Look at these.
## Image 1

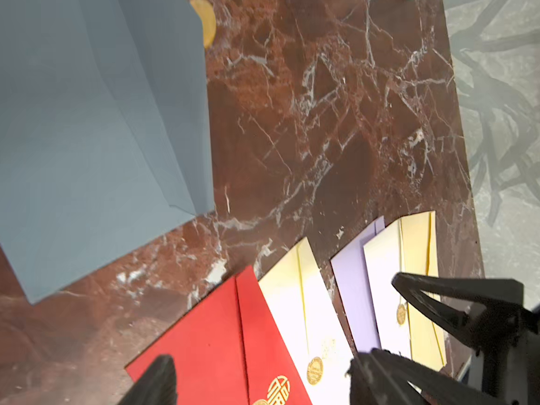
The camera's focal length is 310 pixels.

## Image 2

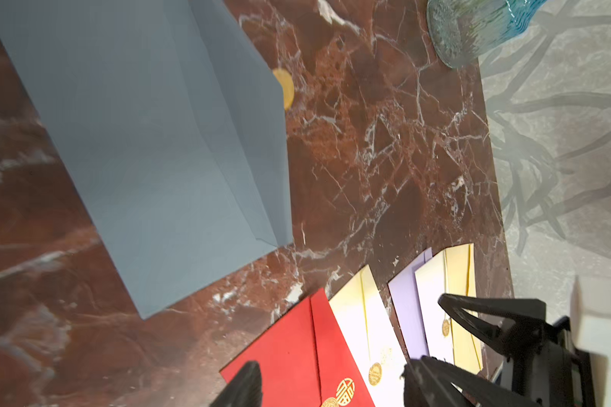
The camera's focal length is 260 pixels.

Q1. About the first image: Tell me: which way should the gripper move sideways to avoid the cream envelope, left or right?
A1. Left.

